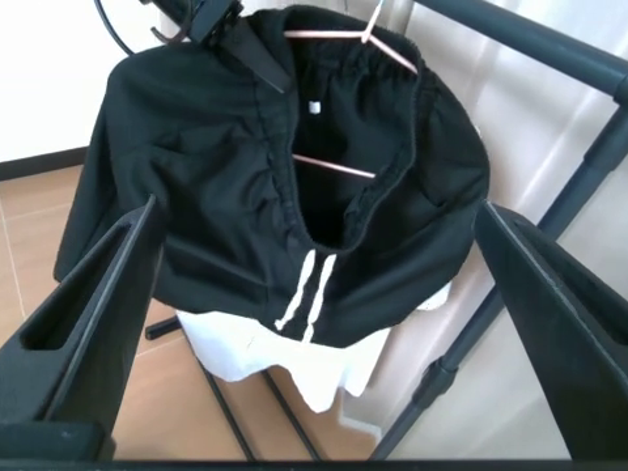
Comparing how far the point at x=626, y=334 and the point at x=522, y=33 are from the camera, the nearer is the point at x=626, y=334.
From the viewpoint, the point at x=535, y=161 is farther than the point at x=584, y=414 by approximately 500 mm.
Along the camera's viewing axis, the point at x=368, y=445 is 1269 mm out.
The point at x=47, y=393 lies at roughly 75 mm from the camera.
